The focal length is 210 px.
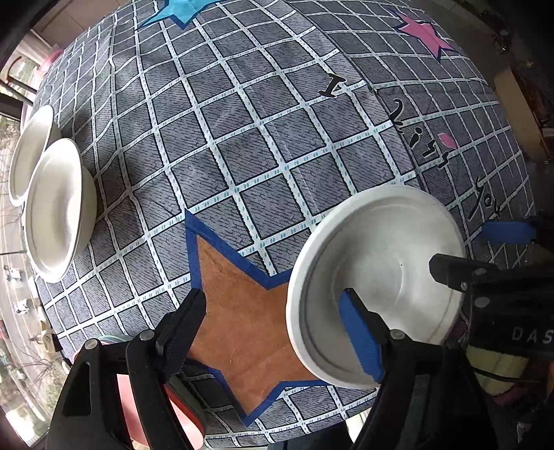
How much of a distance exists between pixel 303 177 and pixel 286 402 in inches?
8.12

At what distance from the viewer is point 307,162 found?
0.524 ft

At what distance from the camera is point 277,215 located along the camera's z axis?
16.3 centimetres

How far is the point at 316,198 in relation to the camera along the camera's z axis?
0.527ft

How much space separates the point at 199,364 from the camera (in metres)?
0.165

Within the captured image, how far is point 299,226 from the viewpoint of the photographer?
0.162 metres

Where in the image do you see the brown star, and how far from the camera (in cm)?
(242, 312), 16.4 cm

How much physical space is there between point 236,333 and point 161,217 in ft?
0.384

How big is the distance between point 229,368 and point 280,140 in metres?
0.202

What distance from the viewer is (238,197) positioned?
163 millimetres

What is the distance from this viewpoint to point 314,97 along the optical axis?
0.514ft

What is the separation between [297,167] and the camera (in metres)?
0.160

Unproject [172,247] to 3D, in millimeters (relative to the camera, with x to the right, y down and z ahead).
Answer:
(-85, 10, 166)

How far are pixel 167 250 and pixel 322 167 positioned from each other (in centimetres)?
14.5

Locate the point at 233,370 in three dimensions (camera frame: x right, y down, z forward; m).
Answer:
(-0.037, 0.122, 0.163)
